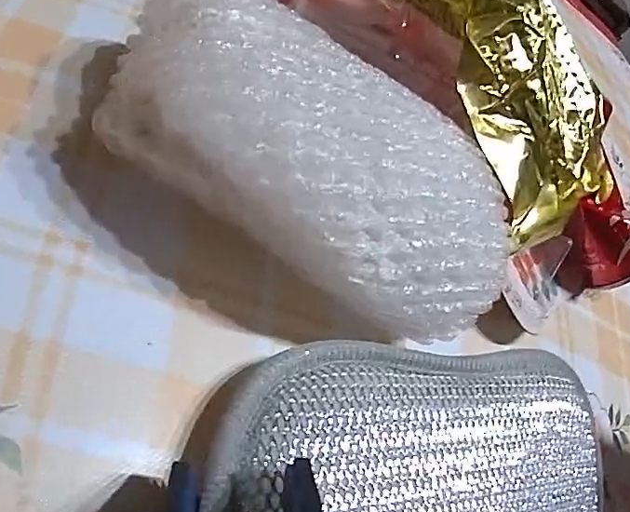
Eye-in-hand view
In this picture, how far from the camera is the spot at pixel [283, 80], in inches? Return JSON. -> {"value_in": 5.2}
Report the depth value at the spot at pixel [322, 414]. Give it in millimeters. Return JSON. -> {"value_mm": 139}
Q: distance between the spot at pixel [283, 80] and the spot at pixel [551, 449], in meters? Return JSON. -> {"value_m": 0.140}
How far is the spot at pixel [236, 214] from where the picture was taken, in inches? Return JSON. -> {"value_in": 5.4}
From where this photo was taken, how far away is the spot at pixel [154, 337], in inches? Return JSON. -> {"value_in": 5.6}
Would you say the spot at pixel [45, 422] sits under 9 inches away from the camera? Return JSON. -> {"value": true}
